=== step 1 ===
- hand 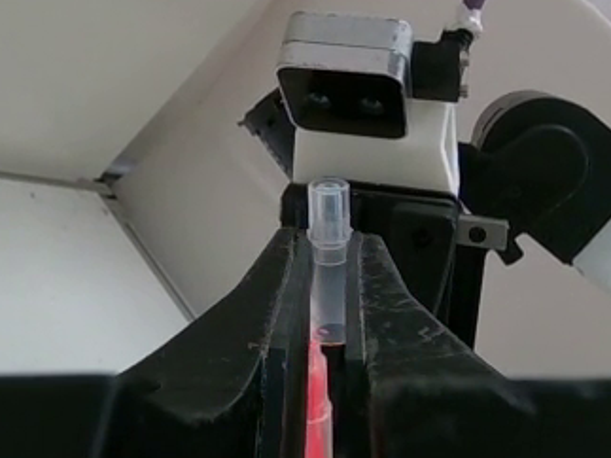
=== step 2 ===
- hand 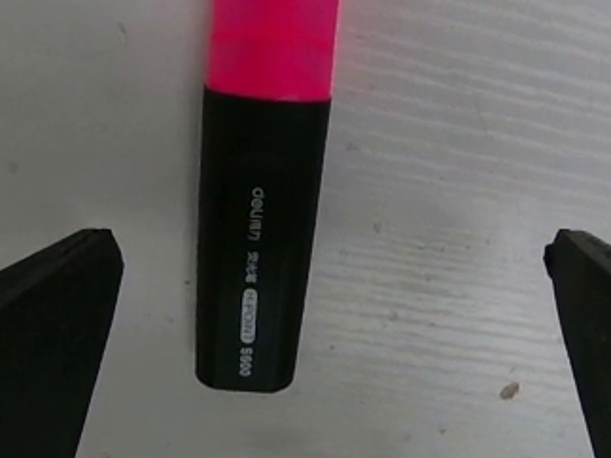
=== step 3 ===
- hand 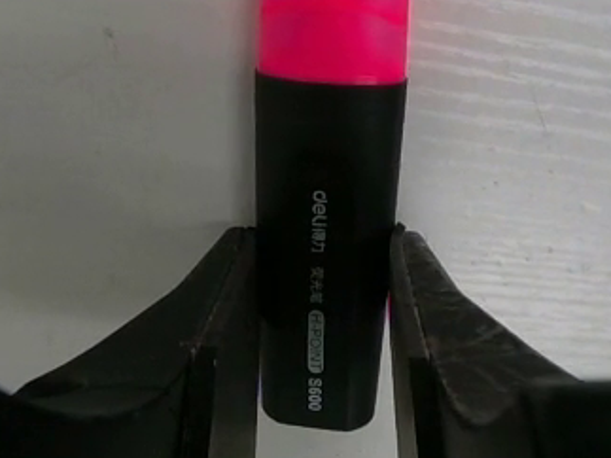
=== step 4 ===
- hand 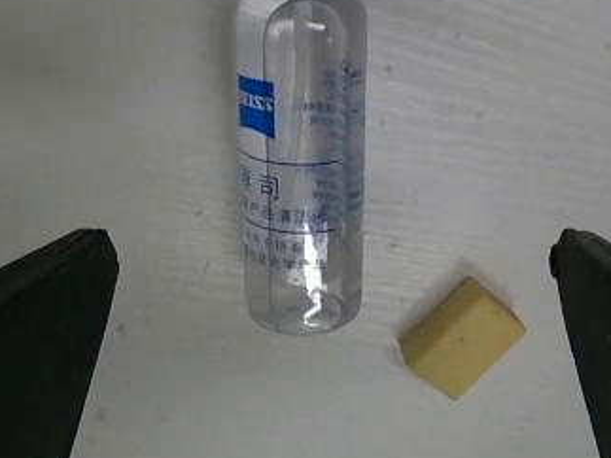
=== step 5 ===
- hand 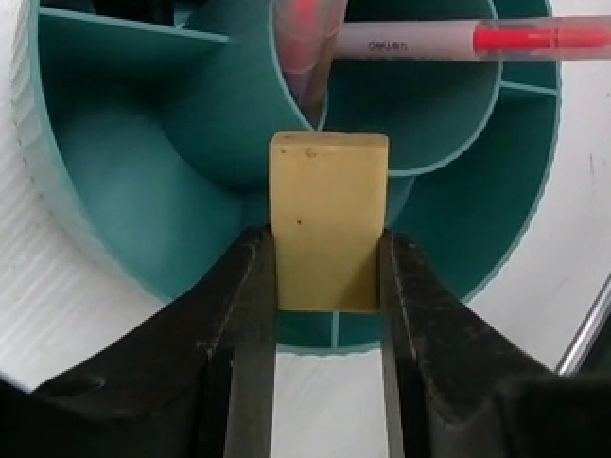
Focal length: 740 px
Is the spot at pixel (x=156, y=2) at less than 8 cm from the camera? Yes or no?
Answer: No.
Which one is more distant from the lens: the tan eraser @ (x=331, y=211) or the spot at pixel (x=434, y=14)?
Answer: The spot at pixel (x=434, y=14).
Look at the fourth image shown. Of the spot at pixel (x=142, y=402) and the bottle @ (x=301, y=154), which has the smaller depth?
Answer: The bottle @ (x=301, y=154).
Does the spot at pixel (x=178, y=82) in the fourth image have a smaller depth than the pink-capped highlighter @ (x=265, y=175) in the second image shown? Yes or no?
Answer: No.
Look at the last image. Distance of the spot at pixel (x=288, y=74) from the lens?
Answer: Roughly 16.8 cm.
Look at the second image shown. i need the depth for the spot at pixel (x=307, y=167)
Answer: Roughly 16.3 cm.
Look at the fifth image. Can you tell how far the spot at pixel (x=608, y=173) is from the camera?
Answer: Roughly 35.6 cm.
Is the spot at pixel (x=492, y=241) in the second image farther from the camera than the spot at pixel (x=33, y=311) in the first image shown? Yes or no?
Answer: No.
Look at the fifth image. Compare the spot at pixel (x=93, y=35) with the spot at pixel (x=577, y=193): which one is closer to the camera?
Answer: The spot at pixel (x=93, y=35).
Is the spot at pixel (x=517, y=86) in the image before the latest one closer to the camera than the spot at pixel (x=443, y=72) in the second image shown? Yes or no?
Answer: No.
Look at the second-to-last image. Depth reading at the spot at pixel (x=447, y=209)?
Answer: Roughly 21.8 cm.
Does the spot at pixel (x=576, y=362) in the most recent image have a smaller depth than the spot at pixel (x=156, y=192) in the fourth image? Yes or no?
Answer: No.
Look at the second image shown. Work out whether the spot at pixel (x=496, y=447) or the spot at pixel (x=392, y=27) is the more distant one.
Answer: The spot at pixel (x=496, y=447).
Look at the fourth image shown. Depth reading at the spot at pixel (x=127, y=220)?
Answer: Roughly 20.9 cm.
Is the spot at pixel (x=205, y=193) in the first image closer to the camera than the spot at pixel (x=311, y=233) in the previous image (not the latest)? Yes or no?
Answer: No.
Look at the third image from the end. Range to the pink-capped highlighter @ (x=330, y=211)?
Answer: Roughly 13.5 cm.
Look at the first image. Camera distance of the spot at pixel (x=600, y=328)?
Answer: Roughly 73.4 cm.
